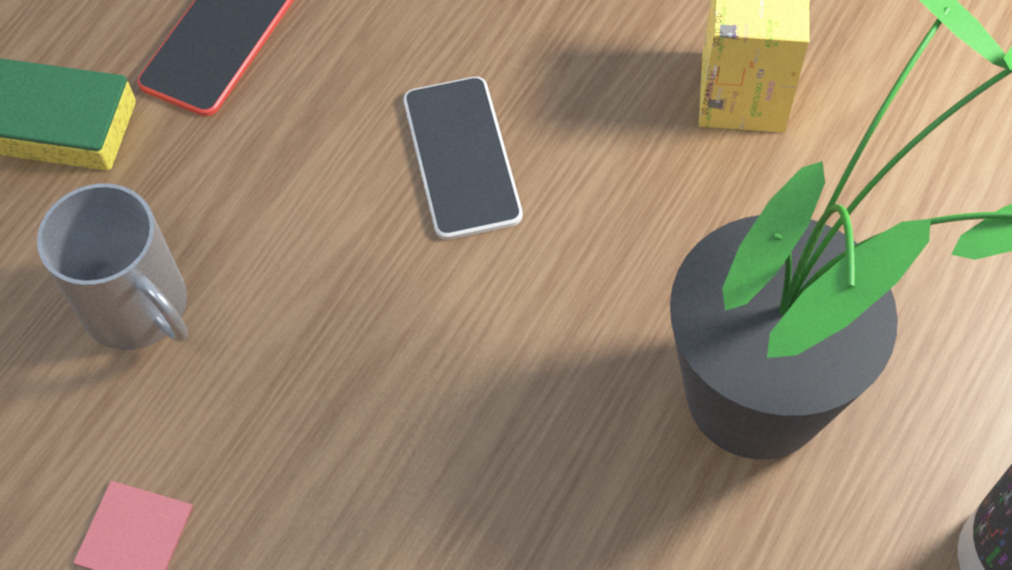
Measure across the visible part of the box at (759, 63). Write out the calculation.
Actual size ≈ 7.5 cm
Endpoints: (702, 59), (801, 66)
Size in the image = √((801 − 702)² + (66 − 59)²) = 99 px
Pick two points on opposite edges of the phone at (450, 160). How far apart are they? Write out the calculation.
Actual size ≈ 6.9 cm
Endpoints: (420, 168), (504, 147)
Size in the image = √((504 − 420)² + (168 − 147)²) = 87 px
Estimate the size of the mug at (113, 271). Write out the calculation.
Actual size ≈ 12.9 cm
Endpoints: (75, 190), (148, 345)
Size in the image = √((148 − 75)² + (345 − 190)²) = 171 px
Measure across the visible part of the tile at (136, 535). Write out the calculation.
Actual size ≈ 6.4 cm
Endpoints: (94, 517), (173, 551)
Size in the image = √((173 − 94)² + (551 − 517)²) = 86 px
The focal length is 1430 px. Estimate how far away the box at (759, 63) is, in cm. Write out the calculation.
Depth = focal length × actual size ÷ size in the image = 1430 × 7.5 ÷ 99 = 108.3 cm
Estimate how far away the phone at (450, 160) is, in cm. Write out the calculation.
Depth = focal length × actual size ÷ size in the image = 1430 × 6.9 ÷ 87 = 113.4 cm
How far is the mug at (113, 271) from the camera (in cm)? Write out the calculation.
Depth = focal length × actual size ÷ size in the image = 1430 × 12.9 ÷ 171 = 107.9 cm
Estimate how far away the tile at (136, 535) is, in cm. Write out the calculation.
Depth = focal length × actual size ÷ size in the image = 1430 × 6.4 ÷ 86 = 106.4 cm
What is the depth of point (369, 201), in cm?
113.8
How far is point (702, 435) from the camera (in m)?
1.04
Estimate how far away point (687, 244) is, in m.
1.11
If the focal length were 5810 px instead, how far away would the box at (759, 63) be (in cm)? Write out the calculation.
Depth = focal length × actual size ÷ size in the image = 5810 × 7.5 ÷ 99 = 440.2 cm
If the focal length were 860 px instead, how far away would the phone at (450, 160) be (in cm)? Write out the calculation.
Depth = focal length × actual size ÷ size in the image = 860 × 6.9 ÷ 87 = 68.2 cm
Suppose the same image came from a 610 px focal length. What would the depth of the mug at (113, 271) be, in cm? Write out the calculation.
Depth = focal length × actual size ÷ size in the image = 610 × 12.9 ÷ 171 = 46.0 cm
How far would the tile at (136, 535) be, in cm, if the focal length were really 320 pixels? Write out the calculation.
Depth = focal length × actual size ÷ size in the image = 320 × 6.4 ÷ 86 = 23.8 cm
